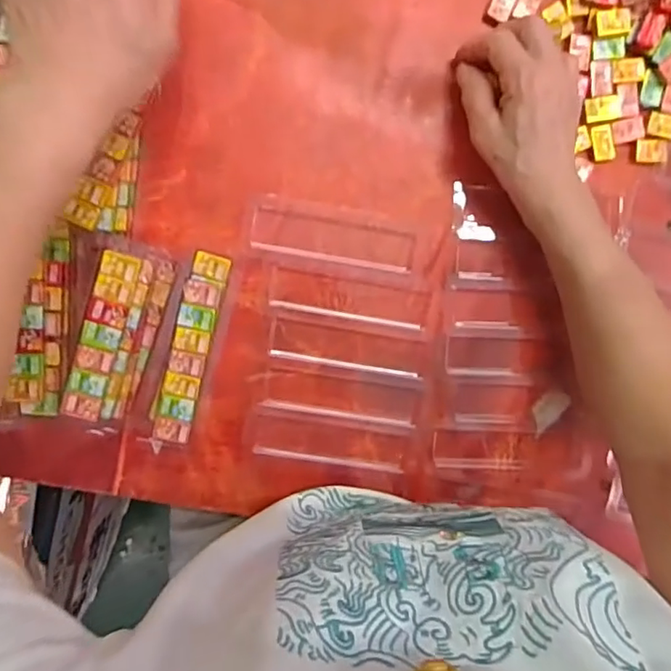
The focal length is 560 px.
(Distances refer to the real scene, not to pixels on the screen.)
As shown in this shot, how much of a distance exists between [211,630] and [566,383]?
0.33 m

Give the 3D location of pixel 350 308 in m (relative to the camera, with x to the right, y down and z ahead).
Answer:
(0.012, -0.021, 0.443)

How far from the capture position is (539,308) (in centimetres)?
45.2

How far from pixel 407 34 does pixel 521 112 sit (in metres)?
0.12

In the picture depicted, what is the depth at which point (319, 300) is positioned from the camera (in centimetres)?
44.0

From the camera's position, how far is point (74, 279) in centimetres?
41.4

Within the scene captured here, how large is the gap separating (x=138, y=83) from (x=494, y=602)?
1.075 ft

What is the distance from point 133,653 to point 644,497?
304mm

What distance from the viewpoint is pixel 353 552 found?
315mm

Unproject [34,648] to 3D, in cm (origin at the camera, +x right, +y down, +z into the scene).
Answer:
(-11.7, 12.2, 21.9)

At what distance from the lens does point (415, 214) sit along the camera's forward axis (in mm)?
436

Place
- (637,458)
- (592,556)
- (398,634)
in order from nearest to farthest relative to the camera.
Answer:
(398,634) < (592,556) < (637,458)

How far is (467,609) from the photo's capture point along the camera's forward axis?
289 millimetres

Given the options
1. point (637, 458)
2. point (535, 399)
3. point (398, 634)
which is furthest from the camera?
point (535, 399)

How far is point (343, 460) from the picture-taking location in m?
0.46

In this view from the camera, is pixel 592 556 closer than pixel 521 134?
Yes

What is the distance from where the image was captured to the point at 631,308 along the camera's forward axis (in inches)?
14.61

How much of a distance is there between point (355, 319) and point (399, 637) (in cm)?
23.3

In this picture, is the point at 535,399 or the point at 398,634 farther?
the point at 535,399

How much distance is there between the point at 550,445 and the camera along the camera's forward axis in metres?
0.47

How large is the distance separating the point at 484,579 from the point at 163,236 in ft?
1.05

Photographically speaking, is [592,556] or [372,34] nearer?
[592,556]

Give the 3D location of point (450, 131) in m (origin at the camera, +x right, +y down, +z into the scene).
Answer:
(0.089, -0.158, 0.437)
